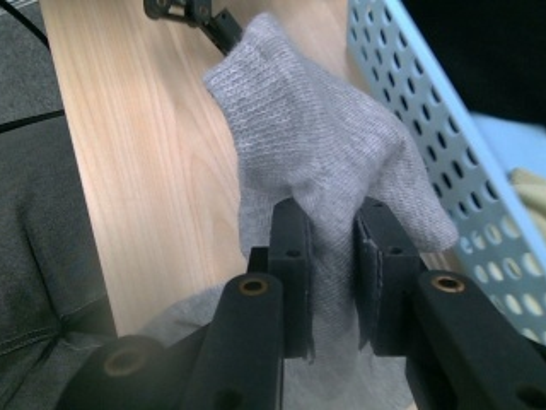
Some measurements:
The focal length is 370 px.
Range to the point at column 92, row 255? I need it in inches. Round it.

Approximately 13 inches.

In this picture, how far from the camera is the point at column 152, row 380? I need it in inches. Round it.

2 inches from the camera.

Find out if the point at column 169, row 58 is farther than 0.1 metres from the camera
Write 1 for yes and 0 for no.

1

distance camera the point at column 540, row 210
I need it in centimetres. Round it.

It's roughly 18 centimetres from the lens.

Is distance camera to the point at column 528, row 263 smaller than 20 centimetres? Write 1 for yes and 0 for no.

1

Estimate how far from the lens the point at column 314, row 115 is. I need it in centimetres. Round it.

Somewhere near 10 centimetres.

